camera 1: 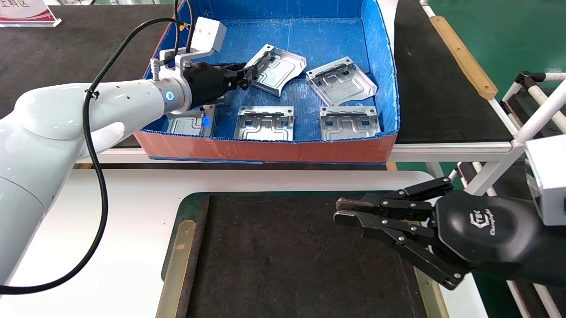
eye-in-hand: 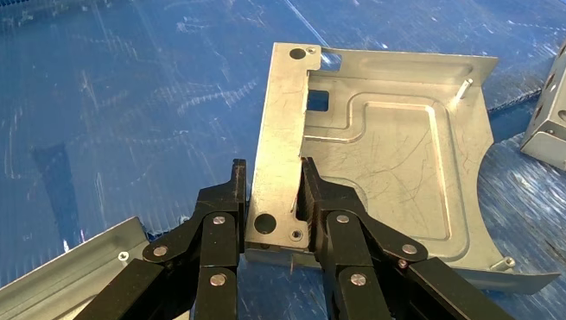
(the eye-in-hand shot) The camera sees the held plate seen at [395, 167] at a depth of 7.6 in.
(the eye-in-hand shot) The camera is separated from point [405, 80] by 8.4 in.
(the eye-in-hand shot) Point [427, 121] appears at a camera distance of 8.2 in.
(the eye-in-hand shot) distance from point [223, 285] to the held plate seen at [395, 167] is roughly 5.0 in
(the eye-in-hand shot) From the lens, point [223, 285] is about 3.5 in away.
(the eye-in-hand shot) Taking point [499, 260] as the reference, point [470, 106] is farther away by 1.9 in.
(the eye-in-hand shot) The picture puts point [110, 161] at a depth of 6.9 in.
